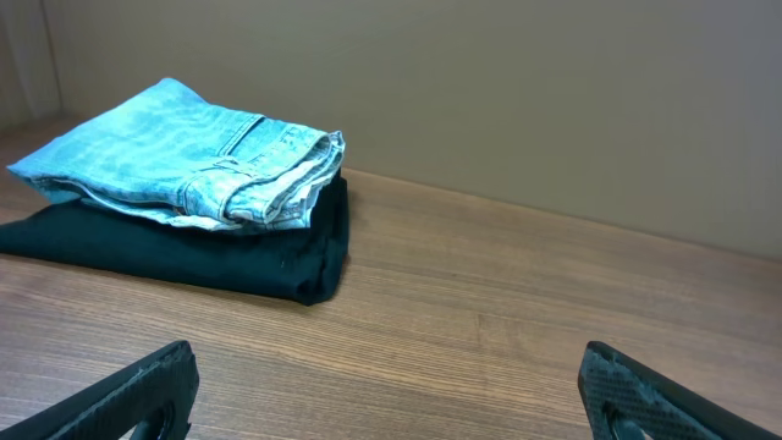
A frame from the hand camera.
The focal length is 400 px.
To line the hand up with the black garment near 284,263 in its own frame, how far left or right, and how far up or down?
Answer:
0.092 metres left, then 0.110 metres down
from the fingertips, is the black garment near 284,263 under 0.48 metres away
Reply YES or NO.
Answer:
YES
